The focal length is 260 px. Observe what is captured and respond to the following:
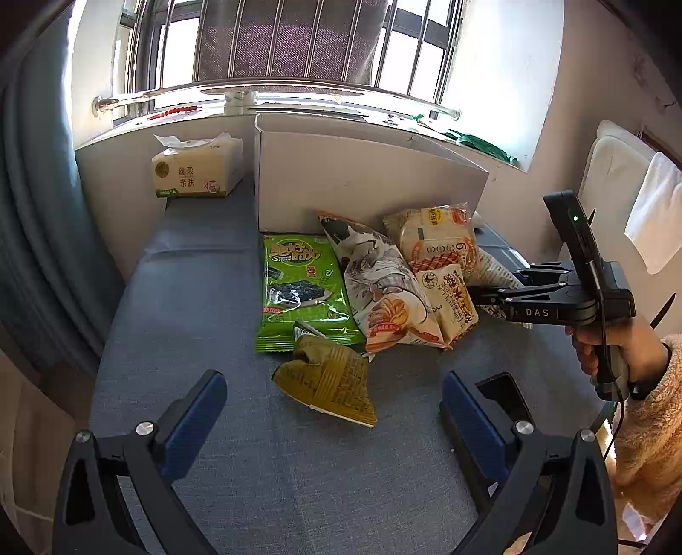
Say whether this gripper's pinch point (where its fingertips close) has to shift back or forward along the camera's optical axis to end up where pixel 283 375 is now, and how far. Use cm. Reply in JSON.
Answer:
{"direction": "forward", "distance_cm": 1.9}

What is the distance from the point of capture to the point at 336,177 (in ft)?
0.845

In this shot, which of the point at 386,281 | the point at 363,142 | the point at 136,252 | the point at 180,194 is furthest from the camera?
the point at 136,252

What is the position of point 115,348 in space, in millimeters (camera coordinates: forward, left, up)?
(153, 179, -42)

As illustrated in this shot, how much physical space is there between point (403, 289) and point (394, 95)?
3.004 ft

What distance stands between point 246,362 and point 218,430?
0.054 metres

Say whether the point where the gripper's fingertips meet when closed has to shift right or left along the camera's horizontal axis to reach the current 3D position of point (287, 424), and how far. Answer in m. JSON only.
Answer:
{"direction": "left", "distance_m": 0.030}

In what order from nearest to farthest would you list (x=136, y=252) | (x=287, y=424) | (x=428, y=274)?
(x=287, y=424)
(x=428, y=274)
(x=136, y=252)

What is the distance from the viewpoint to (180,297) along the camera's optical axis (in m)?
0.203

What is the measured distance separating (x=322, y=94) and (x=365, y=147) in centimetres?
74.6

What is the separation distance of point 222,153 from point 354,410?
35.8 cm

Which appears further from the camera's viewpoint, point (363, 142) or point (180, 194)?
point (180, 194)

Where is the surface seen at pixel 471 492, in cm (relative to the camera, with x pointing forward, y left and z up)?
(12.0, -9.0, -13.0)

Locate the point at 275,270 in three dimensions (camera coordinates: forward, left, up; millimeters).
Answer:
(220, 52, 22)

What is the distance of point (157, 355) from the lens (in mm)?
160

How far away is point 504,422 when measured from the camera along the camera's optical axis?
0.218ft

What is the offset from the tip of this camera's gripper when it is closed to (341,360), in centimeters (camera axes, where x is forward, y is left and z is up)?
(1.3, -0.3, -0.1)

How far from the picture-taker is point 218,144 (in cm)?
30.9

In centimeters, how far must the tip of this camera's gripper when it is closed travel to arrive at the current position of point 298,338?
4.0

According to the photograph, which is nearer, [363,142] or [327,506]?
[327,506]

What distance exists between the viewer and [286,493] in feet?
0.377

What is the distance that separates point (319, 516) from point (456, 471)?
9.3cm

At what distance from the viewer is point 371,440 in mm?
146

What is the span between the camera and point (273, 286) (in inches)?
8.14

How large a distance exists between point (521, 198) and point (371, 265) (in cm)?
76.0

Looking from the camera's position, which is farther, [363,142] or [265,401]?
[363,142]

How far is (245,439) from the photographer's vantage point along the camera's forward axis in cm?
13.4
